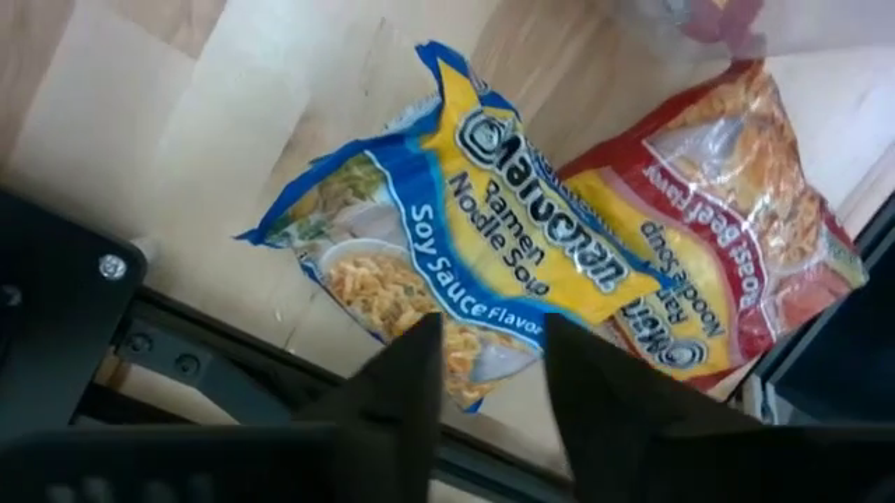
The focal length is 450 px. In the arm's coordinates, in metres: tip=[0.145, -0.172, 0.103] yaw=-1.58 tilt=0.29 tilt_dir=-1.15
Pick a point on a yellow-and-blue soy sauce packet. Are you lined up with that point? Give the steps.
Yellow-and-blue soy sauce packet: at (448, 259)
Going straight down, the gripper lands at: (450, 285)
Offset right in the image ~ 0.000 m
Offset up in the image ~ 0.009 m
Image right, in the arm's axes = (cos(yaw), sin(yaw)) = (cos(-1.58), sin(-1.58)) = (-0.009, -1.000)
Image up, in the arm's axes = (-sin(yaw), cos(yaw)) = (1.000, -0.009)
Move = offset right * image right + offset up * image up = 0.000 * (-0.009, -1.000) + 0.009 * (1.000, -0.009) = (0.009, 0.000) m
Goal = tip + move = (0.145, -0.172) + (0.009, 0.000) = (0.154, -0.172) m
Length of the move = sqrt(0.009**2 + 0.000**2) = 0.009 m
Lined up (within 0.02 m)? 0.009 < 0.02, so yes
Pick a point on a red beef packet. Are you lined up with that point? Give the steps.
Red beef packet: at (713, 266)
Going straight down, the gripper lands at: (450, 285)
Offset right in the image ~ 0.097 m
Offset up in the image ~ 0.002 m
Image right, in the arm's axes = (cos(yaw), sin(yaw)) = (cos(-1.58), sin(-1.58)) = (-0.009, -1.000)
Image up, in the arm's axes = (-sin(yaw), cos(yaw)) = (1.000, -0.009)
Move = offset right * image right + offset up * image up = 0.097 * (-0.009, -1.000) + 0.002 * (1.000, -0.009) = (0.001, -0.097) m
Goal = tip + move = (0.145, -0.172) + (0.001, -0.097) = (0.146, -0.269) m
Length of the move = sqrt(0.001**2 + (-0.097)**2) = 0.097 m
Lined up (within 0.02 m)? 0.097 >= 0.02, so no
